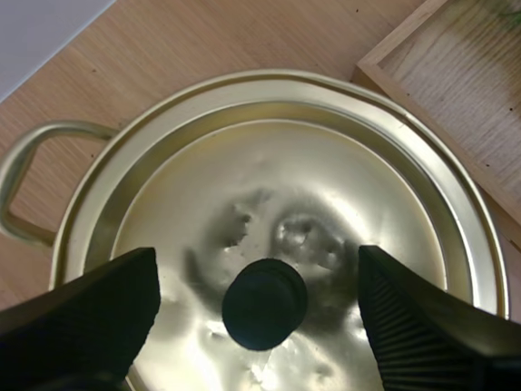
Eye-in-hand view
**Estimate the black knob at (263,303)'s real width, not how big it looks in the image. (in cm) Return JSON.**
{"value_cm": 3.1}

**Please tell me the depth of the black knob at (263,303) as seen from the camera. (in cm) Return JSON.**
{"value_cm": 10.6}

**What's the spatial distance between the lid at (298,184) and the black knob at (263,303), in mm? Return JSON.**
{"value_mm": 48}

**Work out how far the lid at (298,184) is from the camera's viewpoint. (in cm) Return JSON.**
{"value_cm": 13.8}

